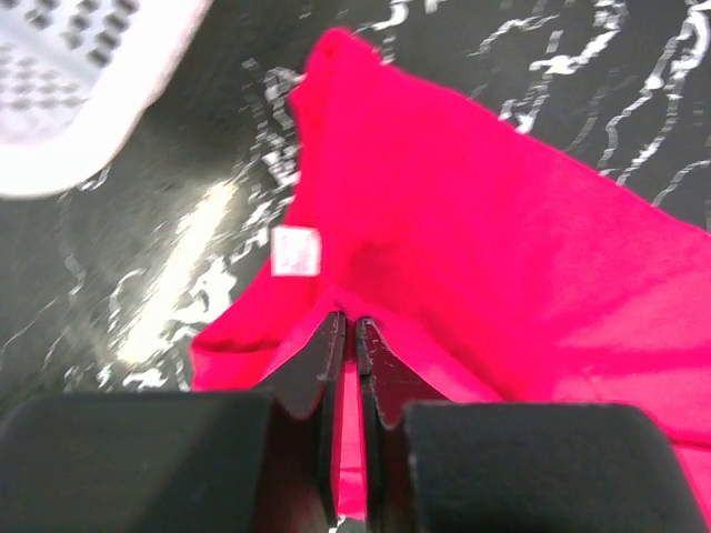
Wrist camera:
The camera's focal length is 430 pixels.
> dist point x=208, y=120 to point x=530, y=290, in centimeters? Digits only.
20.3
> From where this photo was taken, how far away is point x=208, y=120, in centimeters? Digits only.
22.6
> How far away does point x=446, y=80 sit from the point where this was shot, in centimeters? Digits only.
23.1
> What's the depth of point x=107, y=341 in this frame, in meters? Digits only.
0.246
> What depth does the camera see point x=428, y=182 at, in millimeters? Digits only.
233
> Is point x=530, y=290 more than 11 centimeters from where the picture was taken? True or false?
true
